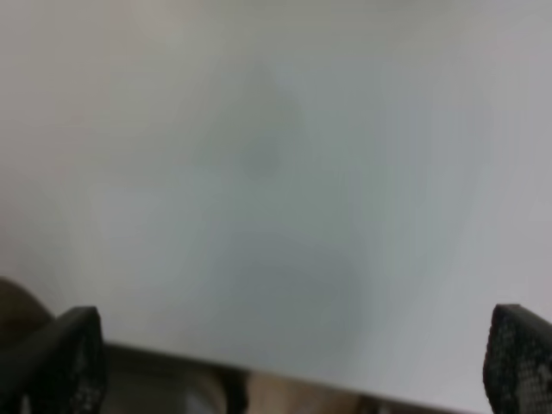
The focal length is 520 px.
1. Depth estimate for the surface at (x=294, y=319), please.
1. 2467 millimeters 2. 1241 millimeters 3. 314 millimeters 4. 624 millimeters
3
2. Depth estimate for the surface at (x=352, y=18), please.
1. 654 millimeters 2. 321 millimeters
2
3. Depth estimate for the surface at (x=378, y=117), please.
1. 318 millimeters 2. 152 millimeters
1
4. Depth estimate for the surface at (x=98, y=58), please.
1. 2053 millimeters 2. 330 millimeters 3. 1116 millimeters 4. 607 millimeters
2
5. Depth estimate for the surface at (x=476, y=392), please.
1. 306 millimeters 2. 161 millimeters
1
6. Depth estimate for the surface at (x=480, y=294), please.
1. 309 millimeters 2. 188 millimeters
1
